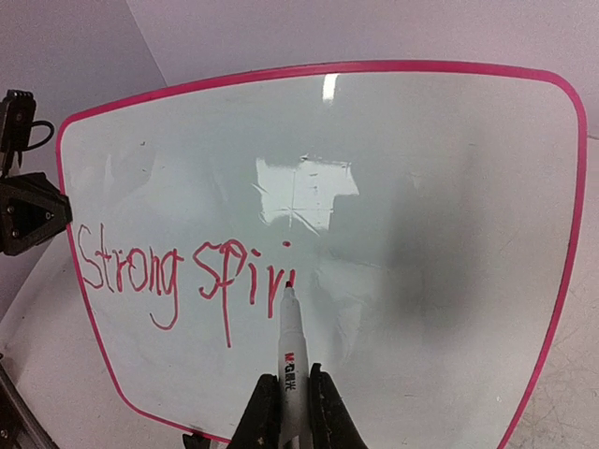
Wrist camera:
Question: Looking from the camera, how much further away is the point at <89, 77> than the point at <129, 308>? Use inches. Tell me briefly.
Answer: Close to 14.4 in.

Question: How far is the point at <392, 247> located from the point at <129, 308>? Use inches. Tell me briefly.
Answer: 8.0 in or so.

Question: Quick one: depth of the point at <392, 247>? Use inches. Tell me briefly.
Answer: It's roughly 6.5 in from the lens.

Question: For this image, determine the depth of the point at <387, 190>. Use inches. Tell me briefly.
Answer: About 6.3 in from the camera.

